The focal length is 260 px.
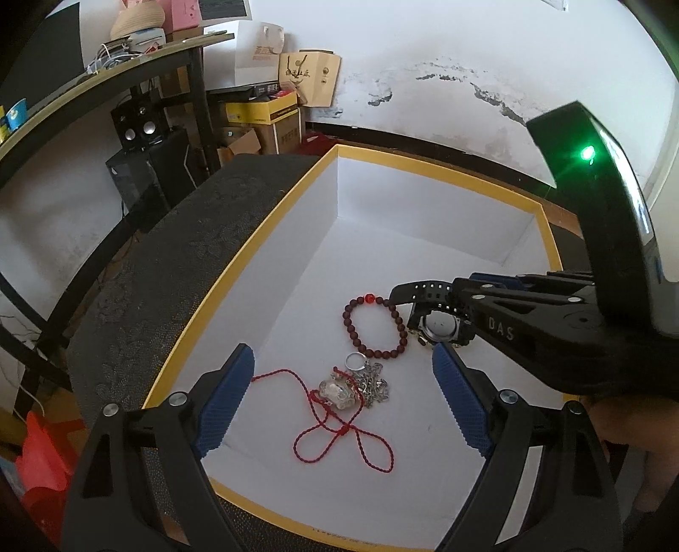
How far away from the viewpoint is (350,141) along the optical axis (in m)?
1.473

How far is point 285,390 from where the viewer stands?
0.663 feet

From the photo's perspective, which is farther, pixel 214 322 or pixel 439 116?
pixel 439 116

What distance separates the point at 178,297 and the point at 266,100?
40.91 inches

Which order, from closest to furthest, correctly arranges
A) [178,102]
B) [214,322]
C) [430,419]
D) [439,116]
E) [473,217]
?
1. [214,322]
2. [430,419]
3. [473,217]
4. [178,102]
5. [439,116]

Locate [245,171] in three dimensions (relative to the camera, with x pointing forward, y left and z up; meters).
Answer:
(0.422, 0.172, 0.187)

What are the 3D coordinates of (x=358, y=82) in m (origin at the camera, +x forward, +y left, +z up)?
(1.167, -0.102, 1.085)

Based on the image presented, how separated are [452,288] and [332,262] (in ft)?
0.460

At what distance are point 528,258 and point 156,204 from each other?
1095mm

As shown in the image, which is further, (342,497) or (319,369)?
(319,369)

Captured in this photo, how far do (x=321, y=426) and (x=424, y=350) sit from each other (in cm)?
11.4

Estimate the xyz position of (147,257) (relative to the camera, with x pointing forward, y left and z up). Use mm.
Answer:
(294, 274, 26)

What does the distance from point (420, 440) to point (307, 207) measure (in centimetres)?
23.0

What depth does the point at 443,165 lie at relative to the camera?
52.93 inches

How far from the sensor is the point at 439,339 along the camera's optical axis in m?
0.217

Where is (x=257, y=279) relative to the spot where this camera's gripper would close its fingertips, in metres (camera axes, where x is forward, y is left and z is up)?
(0.057, 0.062, 0.032)

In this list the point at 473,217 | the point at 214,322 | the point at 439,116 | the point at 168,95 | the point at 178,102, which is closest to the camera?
the point at 214,322

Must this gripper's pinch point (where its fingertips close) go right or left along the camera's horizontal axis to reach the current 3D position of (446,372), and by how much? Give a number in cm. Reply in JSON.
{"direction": "right", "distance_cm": 4.3}

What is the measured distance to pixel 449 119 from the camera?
3.842 feet

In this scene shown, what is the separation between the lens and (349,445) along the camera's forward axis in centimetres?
17.6

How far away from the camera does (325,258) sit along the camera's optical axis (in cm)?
29.2

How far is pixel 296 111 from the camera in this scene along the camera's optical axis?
3.650ft

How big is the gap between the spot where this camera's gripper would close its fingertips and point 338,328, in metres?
0.111

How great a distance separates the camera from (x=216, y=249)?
304mm

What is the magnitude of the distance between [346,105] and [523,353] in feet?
5.264

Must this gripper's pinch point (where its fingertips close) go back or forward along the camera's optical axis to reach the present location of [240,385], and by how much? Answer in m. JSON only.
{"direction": "back", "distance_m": 0.037}
